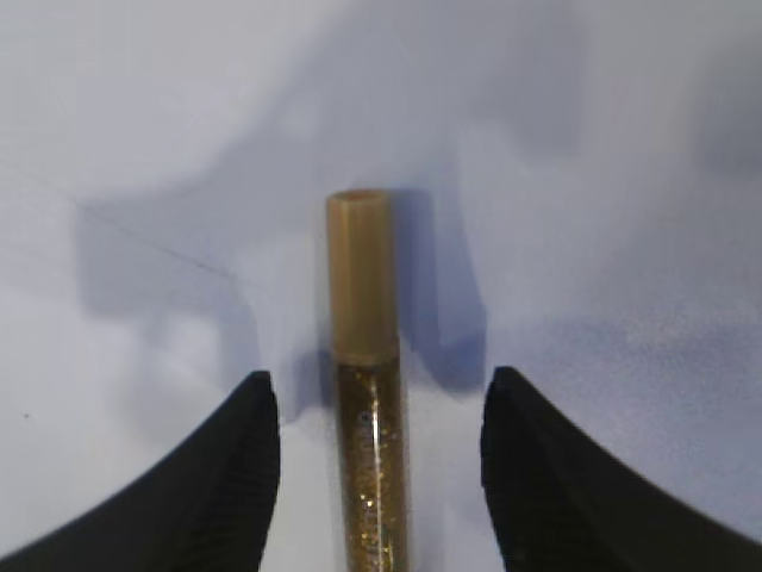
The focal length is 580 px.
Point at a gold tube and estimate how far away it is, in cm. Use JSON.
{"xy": [370, 406], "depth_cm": 11.7}
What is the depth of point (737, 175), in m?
0.11
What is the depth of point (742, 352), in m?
0.12
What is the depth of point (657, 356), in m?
0.13
